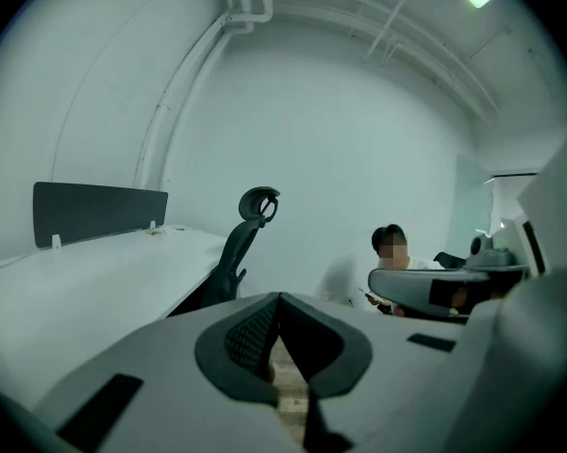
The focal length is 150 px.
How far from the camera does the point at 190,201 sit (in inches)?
42.29

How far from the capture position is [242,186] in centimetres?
109.7

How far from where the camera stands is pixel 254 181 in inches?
43.25

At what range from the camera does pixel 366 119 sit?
1.07 metres

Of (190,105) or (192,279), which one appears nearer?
(192,279)

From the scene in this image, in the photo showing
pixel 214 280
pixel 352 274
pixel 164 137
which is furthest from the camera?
pixel 352 274

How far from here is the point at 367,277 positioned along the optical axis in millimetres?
1273

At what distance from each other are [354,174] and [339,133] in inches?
14.75

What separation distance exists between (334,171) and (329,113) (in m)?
0.53

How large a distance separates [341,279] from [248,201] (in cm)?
112.9

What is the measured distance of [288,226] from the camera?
3.835 feet

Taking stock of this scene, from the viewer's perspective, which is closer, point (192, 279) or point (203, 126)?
point (192, 279)

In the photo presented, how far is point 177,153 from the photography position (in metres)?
0.90

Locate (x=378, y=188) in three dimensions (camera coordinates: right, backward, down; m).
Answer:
(0.849, -1.162, -0.333)

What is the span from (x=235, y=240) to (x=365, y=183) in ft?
3.87

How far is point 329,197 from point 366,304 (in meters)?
1.18

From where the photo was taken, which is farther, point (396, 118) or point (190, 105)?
point (396, 118)

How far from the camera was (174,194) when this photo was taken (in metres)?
1.05

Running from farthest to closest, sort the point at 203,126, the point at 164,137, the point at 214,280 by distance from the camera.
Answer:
1. the point at 203,126
2. the point at 164,137
3. the point at 214,280

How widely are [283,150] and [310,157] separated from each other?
0.739 feet

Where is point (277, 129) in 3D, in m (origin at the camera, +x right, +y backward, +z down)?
(-0.043, -1.050, -0.782)

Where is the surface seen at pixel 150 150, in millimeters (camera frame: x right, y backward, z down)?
(-796, -623, -455)

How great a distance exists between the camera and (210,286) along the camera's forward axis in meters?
0.55
